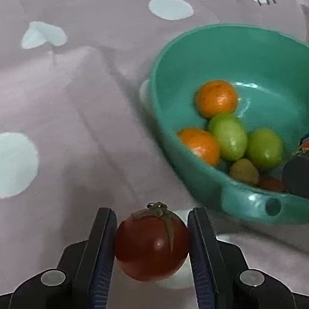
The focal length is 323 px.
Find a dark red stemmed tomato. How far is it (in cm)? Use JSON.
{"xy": [151, 249], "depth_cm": 10.3}
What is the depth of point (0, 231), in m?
0.243
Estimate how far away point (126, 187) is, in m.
0.261
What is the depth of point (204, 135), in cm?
27.4
